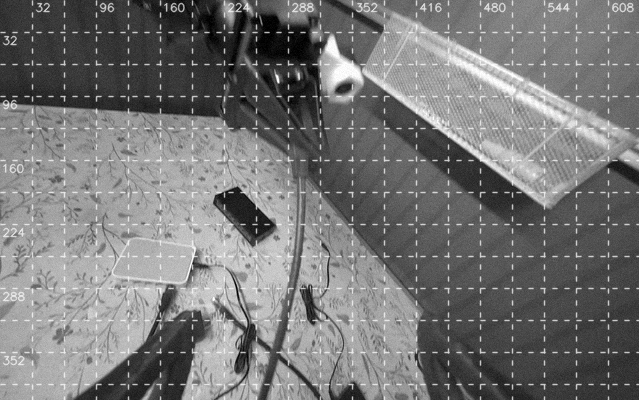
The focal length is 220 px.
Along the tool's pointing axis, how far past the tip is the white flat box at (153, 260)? 22.4 centimeters
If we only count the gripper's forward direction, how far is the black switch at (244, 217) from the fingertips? 36.8 centimeters
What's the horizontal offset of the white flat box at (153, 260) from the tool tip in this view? Left: 24.9 centimeters
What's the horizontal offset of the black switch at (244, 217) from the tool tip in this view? Left: 13.9 centimeters
